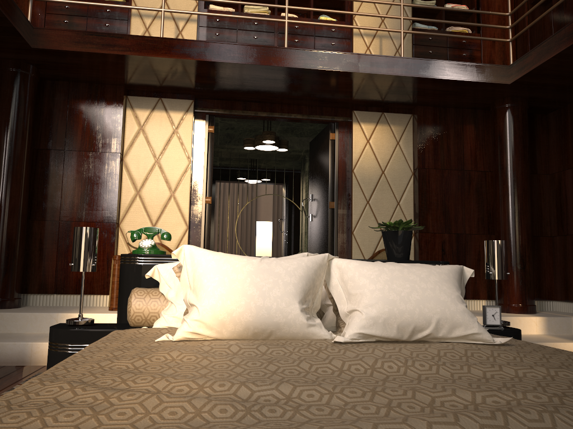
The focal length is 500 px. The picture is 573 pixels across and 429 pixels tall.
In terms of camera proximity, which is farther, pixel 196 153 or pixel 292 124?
pixel 292 124

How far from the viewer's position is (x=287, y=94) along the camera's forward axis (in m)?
4.51

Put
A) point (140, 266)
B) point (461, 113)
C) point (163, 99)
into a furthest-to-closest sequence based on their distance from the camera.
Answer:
1. point (461, 113)
2. point (163, 99)
3. point (140, 266)

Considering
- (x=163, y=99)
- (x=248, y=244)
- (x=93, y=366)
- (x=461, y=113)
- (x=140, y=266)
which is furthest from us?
(x=248, y=244)

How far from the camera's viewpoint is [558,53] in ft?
11.8

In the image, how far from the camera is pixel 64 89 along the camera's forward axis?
4.29 m

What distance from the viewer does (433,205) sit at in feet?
15.2

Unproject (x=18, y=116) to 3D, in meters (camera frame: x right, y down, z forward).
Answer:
(-2.09, -0.77, 3.88)

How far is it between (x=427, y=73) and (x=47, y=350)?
11.3 feet

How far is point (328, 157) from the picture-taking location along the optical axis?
4.87 metres

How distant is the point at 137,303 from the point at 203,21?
352cm

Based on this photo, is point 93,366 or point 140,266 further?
point 140,266

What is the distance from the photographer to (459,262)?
462 centimetres

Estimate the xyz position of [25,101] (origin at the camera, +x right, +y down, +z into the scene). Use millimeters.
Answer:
(-2064, -892, 3924)

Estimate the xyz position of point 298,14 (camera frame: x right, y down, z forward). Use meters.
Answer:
(0.13, -2.08, 5.17)

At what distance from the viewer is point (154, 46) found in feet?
12.4

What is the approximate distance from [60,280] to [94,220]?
56cm

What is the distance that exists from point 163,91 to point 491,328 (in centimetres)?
350

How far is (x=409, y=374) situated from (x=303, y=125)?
495 cm

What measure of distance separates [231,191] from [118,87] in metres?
2.34

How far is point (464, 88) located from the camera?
429cm

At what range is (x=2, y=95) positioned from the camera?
3.85 metres

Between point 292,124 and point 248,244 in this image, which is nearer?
point 292,124
